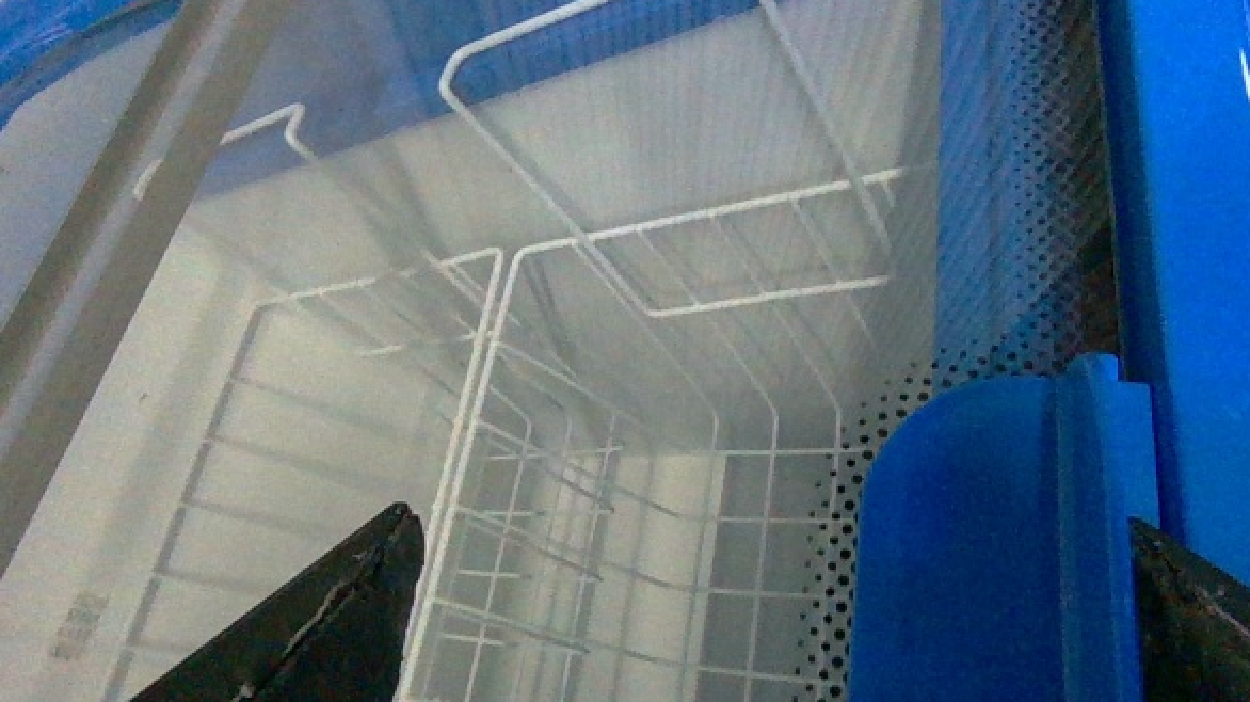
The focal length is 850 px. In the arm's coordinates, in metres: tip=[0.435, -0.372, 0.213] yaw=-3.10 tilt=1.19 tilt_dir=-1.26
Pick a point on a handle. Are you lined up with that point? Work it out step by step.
Handle: at (982, 628)
Spot straight below the gripper: (850, 601)
Offset right in the picture ≈ 0.018 m
Offset up in the picture ≈ -0.007 m
Picture right, in the arm's axes = (cos(yaw), sin(yaw)) = (cos(-3.10), sin(-3.10)) = (-0.999, -0.042)
Picture up, in the arm's axes = (-sin(yaw), cos(yaw)) = (0.042, -0.999)
Move = offset right * picture right + offset up * picture up = 0.018 * (-0.999, -0.042) + (-0.007) * (0.042, -0.999) = (-0.018, 0.006) m
Target = tip + move = (0.435, -0.372) + (-0.018, 0.006) = (0.417, -0.366) m
Distance to move = sqrt((-0.018)^2 + 0.006^2) = 0.019 m
Lined up (within 0.02 m)? 0.019 < 0.02, so yes
